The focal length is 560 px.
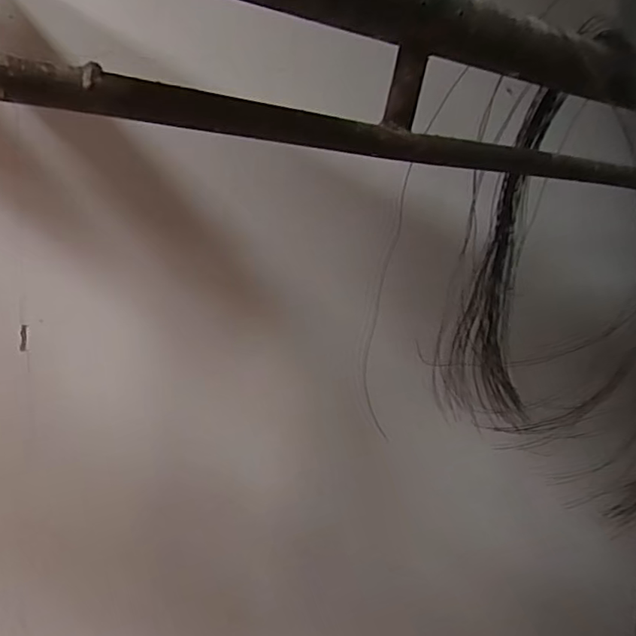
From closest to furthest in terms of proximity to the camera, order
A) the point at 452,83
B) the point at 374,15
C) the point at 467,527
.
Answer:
the point at 374,15, the point at 452,83, the point at 467,527

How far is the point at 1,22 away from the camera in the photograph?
0.49 m

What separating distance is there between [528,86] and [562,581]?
555mm

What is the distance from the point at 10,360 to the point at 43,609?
9.90 inches

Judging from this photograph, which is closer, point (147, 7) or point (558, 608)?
point (147, 7)

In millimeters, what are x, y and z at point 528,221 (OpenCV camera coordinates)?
(225, -103, 603)

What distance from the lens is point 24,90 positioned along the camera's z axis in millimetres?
256

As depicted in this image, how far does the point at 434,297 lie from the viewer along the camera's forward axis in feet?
1.99

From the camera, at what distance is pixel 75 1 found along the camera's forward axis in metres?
0.49

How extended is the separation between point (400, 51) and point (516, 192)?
26.5 centimetres

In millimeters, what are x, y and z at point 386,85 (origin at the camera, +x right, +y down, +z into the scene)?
(46, -156, 378)

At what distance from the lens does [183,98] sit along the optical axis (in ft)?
1.00

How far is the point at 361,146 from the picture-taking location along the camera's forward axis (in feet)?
1.21

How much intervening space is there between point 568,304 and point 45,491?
0.62 m

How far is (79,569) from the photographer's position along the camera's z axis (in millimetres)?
564

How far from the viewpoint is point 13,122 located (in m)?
0.50

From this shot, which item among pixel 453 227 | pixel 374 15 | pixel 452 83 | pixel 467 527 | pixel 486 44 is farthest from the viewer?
pixel 467 527

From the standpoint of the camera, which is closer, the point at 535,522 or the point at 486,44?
the point at 486,44

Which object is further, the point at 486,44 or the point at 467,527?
the point at 467,527

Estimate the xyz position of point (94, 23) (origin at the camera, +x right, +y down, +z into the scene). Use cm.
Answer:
(-19.8, -26.1, 50.0)

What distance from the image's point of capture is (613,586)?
2.112ft

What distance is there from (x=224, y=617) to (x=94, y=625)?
5.66 inches

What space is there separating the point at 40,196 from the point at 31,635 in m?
0.43
